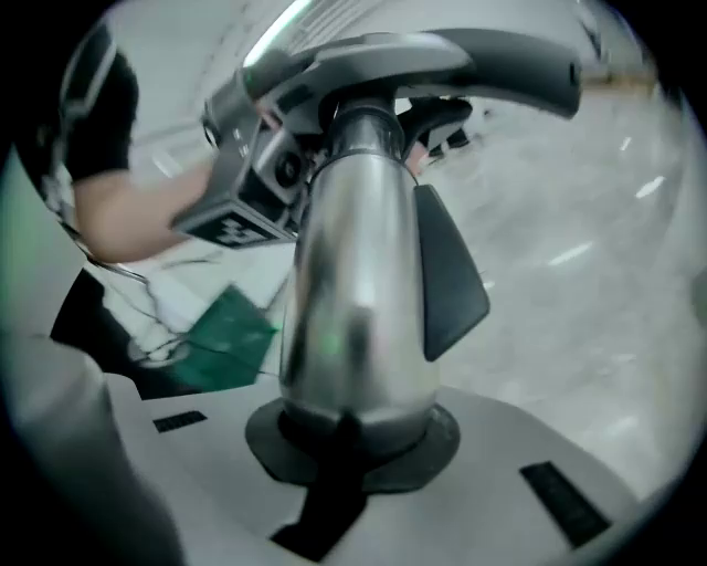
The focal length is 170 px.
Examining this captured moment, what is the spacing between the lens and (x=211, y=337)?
80.3cm

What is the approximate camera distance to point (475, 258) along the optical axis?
1.785 ft

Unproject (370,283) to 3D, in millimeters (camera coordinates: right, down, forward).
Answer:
(8, 0, 99)

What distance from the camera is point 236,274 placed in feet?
5.979

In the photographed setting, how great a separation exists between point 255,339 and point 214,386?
410mm

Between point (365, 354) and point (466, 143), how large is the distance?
241.1cm

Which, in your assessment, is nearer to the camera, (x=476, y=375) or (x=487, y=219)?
(x=476, y=375)

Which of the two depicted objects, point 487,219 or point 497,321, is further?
point 487,219

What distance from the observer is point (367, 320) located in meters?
0.095

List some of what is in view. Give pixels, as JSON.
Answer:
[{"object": "shiny silver wand", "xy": [354, 299]}]

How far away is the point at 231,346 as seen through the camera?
88.9 cm

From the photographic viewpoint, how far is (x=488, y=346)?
354 mm

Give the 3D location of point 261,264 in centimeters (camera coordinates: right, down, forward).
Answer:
(-118.7, -23.9, 187.9)

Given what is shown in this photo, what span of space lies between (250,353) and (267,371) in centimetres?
18.0

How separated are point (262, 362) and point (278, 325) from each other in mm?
300

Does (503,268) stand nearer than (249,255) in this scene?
Yes

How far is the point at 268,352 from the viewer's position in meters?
1.099

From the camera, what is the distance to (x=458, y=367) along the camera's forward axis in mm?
375
